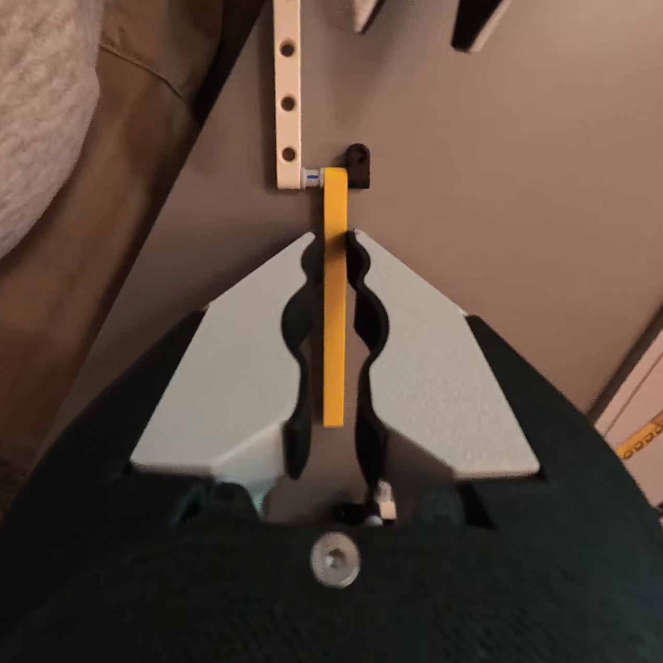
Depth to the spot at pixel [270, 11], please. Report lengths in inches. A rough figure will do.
Somewhere near 5 in.
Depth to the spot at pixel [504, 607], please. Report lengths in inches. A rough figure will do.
Somewhere near 2 in.
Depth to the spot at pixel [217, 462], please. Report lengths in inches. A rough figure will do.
Somewhere near 3 in.
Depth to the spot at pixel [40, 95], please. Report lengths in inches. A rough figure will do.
Somewhere near 5 in.
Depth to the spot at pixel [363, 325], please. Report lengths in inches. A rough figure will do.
Somewhere near 4 in.
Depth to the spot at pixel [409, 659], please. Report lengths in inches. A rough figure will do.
Somewhere near 2 in.
